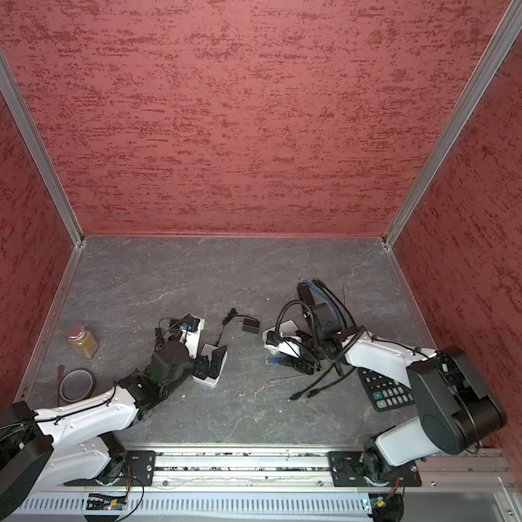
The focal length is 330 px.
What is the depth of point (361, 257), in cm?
119.0
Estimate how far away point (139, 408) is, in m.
0.60
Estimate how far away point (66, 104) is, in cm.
89.4
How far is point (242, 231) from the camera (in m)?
1.26
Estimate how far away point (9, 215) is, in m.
0.88
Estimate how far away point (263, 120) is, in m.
0.92
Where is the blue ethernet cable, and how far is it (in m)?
(307, 282), 1.098 m
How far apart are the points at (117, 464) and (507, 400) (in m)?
0.89
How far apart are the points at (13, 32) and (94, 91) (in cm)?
20.2
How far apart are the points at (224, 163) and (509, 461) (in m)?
1.05
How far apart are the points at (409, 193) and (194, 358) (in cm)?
91.0
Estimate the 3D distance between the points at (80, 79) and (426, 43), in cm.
85.8
